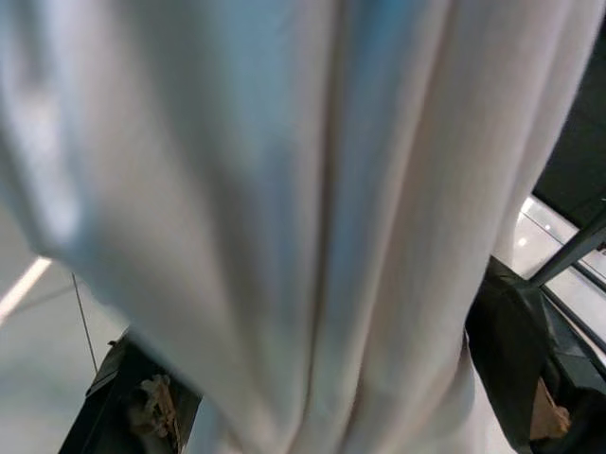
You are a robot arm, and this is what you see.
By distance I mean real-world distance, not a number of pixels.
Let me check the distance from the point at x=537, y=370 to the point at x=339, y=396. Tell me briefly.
They're about 3.6cm apart.
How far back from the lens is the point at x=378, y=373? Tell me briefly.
It's about 7.5cm away.
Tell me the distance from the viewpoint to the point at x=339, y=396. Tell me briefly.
Its depth is about 7.6cm.
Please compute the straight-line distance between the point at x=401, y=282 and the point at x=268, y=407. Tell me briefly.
Roughly 3.9cm.
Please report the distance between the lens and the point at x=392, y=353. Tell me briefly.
About 7.2cm.
